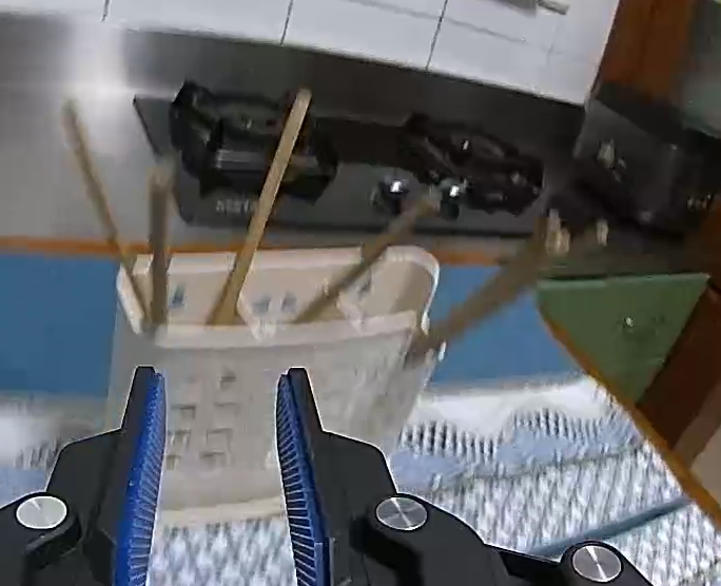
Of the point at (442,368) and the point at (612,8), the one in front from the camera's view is the point at (442,368).
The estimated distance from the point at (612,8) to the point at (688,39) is 21.3 centimeters.
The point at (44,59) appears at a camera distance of 92.5 centimeters.
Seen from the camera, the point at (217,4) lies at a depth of 103.1 centimeters.
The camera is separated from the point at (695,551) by 46.1 centimeters.
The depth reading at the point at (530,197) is 113.2 centimeters.
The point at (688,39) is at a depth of 133.3 centimeters.
